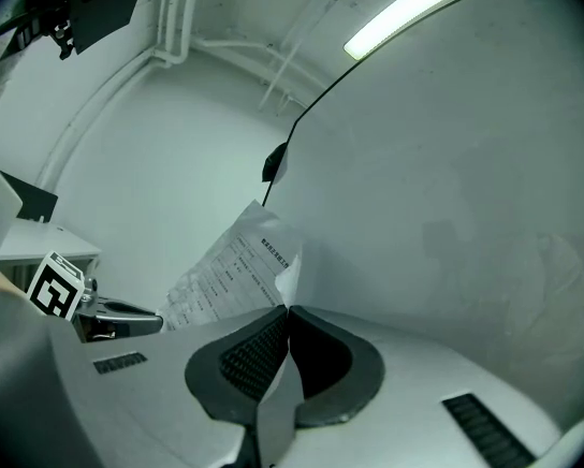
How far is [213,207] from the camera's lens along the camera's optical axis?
5.134ft

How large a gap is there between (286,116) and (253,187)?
1.175m

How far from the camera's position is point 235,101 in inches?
63.99

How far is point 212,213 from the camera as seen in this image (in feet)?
5.117

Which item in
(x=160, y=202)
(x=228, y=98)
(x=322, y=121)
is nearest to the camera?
(x=322, y=121)

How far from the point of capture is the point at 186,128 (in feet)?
4.527

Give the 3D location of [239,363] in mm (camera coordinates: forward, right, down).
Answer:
(59, -22, 57)

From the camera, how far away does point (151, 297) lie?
125.9 centimetres

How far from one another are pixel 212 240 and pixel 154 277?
69.6cm

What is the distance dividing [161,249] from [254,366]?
1.763 meters

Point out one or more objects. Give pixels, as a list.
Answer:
- sheet [232, 271]

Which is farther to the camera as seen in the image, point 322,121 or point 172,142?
point 172,142

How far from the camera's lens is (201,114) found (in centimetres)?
144.3

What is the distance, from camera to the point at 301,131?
1.444 feet

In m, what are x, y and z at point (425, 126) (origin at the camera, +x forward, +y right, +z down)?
(0.111, 0.128, -0.101)

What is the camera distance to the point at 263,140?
1814mm

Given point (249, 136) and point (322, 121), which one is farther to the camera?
point (249, 136)

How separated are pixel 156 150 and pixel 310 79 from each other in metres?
2.029
